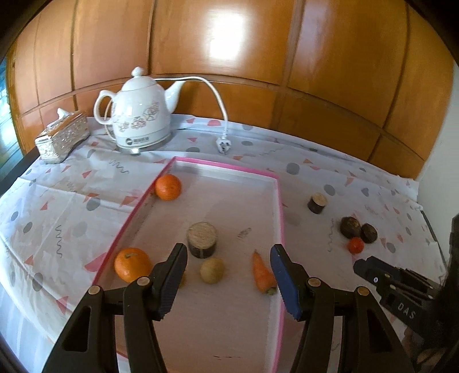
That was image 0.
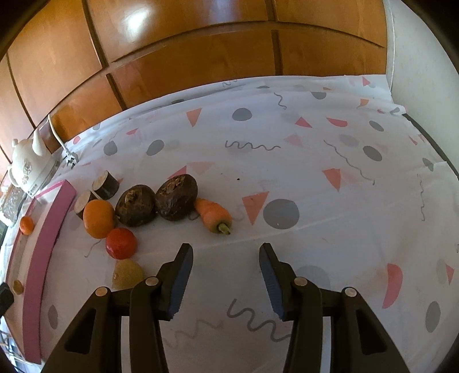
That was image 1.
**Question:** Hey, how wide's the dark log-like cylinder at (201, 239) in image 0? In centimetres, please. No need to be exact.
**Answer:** 3

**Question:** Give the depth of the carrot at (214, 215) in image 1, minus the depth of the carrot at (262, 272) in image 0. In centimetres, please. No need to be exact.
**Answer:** -5

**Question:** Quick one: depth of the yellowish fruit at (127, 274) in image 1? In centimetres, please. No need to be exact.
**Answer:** 11

